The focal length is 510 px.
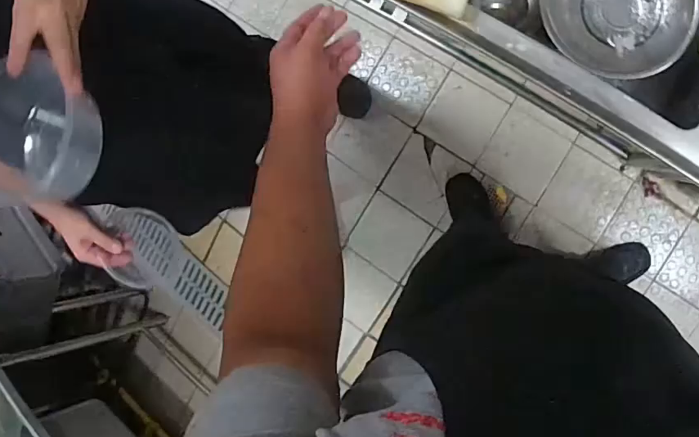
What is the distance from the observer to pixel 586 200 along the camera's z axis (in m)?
1.250

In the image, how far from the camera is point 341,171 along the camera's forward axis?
1.514m

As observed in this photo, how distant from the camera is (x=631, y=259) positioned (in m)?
1.212

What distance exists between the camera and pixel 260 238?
0.412m

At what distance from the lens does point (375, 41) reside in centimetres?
141.7

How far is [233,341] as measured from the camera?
0.387 metres

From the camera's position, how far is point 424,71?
1.385m

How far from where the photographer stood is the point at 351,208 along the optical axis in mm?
1501

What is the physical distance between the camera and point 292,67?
47.2 centimetres
